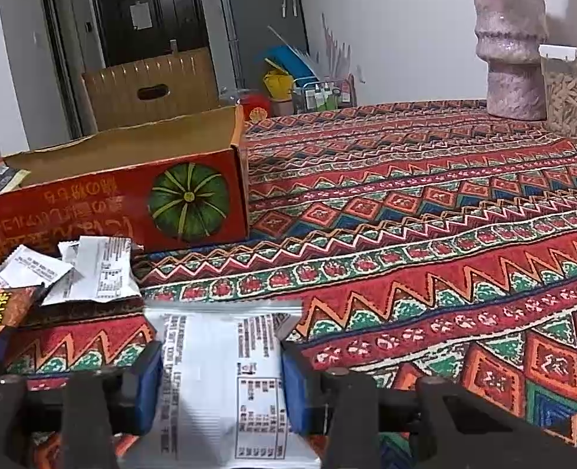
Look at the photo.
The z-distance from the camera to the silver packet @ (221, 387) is 0.12 m.
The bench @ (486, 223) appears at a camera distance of 0.30 m.
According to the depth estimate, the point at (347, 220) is 0.33 m from the camera.
